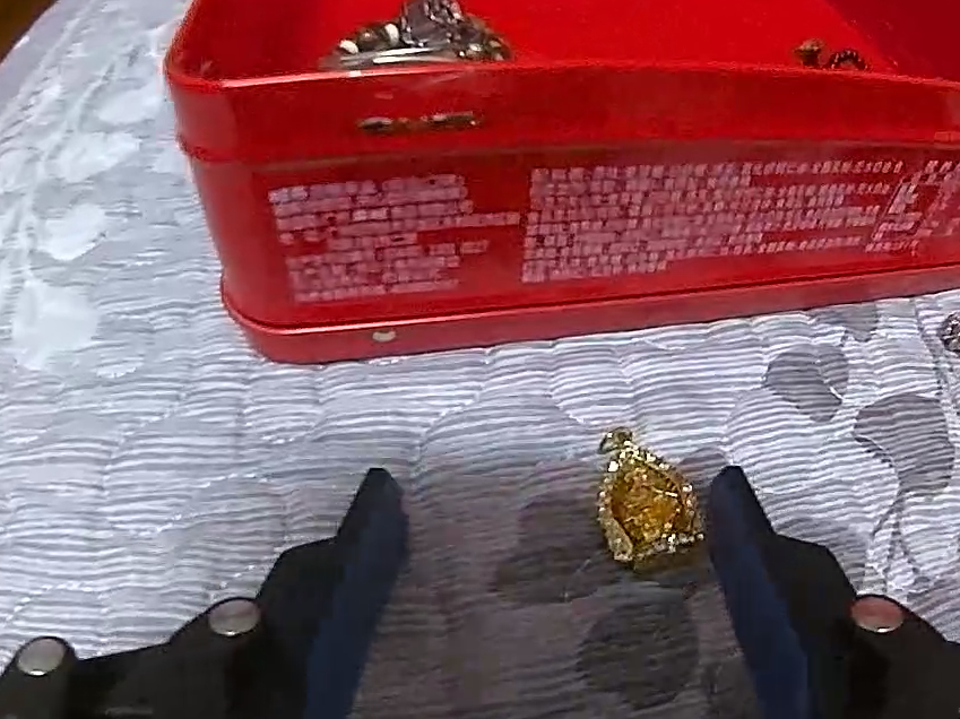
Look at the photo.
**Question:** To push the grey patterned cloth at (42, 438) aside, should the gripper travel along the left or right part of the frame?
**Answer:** Left.

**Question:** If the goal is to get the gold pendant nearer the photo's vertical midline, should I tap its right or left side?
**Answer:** Right.

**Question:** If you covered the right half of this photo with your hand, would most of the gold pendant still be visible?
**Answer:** No.

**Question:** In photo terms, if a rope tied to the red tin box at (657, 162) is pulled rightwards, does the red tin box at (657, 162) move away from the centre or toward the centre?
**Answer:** Away from the centre.

